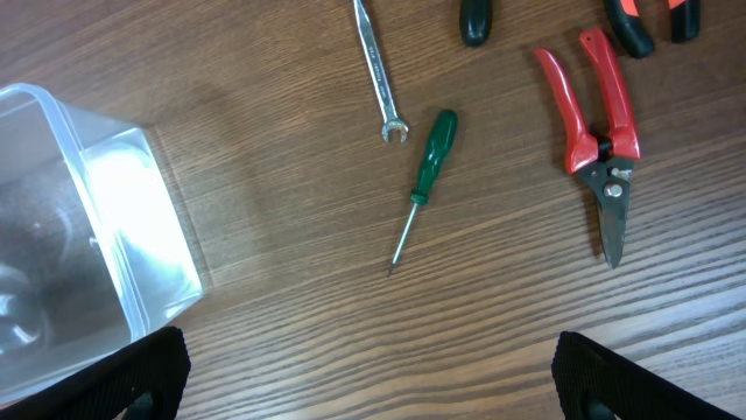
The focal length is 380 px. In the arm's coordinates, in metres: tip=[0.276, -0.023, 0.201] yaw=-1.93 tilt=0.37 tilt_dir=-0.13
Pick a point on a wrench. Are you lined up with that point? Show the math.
Wrench: pixel (392, 123)
Going straight down, the gripper lands at: (393, 233)
Gap right in the image ≈ -0.002 m
Gap up in the image ≈ 0.087 m
Image right, in the arm's axes = (cos(yaw), sin(yaw)) = (cos(-1.93), sin(-1.93)) = (-0.352, -0.936)
Image up, in the arm's axes = (-sin(yaw), cos(yaw)) = (0.936, -0.352)
Move = gap right × image right + gap up × image up = -0.002 × (-0.352, -0.936) + 0.087 × (0.936, -0.352) = (0.082, -0.029) m
Target = tip + move = (0.276, -0.023) + (0.082, -0.029) = (0.358, -0.052) m
Length of the move = √(0.082² + (-0.029)²) = 0.087 m
Lined up (within 0.02 m)? 0.087 ≥ 0.02, so no
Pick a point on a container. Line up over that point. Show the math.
Container: pixel (99, 280)
Going straight down, the gripper lands at: (393, 233)
Gap right in the image ≈ -0.267 m
Gap up in the image ≈ -0.050 m
Image right, in the arm's axes = (cos(yaw), sin(yaw)) = (cos(-1.93), sin(-1.93)) = (-0.352, -0.936)
Image up, in the arm's axes = (-sin(yaw), cos(yaw)) = (0.936, -0.352)
Move = gap right × image right + gap up × image up = -0.267 × (-0.352, -0.936) + (-0.050) × (0.936, -0.352) = (0.047, 0.268) m
Target = tip + move = (0.276, -0.023) + (0.047, 0.268) = (0.323, 0.245) m
Length of the move = √(0.047² + 0.268²) = 0.272 m
Lined up to begin with (within 0.02 m)? 0.272 ≥ 0.02, so no
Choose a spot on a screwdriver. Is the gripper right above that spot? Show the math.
Screwdriver: pixel (441, 138)
Going straight down, the gripper lands at: (393, 233)
Gap right in the image ≈ 0.035 m
Gap up in the image ≈ 0.074 m
Image right, in the arm's axes = (cos(yaw), sin(yaw)) = (cos(-1.93), sin(-1.93)) = (-0.352, -0.936)
Image up, in the arm's axes = (-sin(yaw), cos(yaw)) = (0.936, -0.352)
Move = gap right × image right + gap up × image up = 0.035 × (-0.352, -0.936) + 0.074 × (0.936, -0.352) = (0.057, -0.059) m
Target = tip + move = (0.276, -0.023) + (0.057, -0.059) = (0.333, -0.082) m
Length of the move = √(0.057² + (-0.059)²) = 0.082 m
Lined up (within 0.02 m)? 0.082 ≥ 0.02, so no
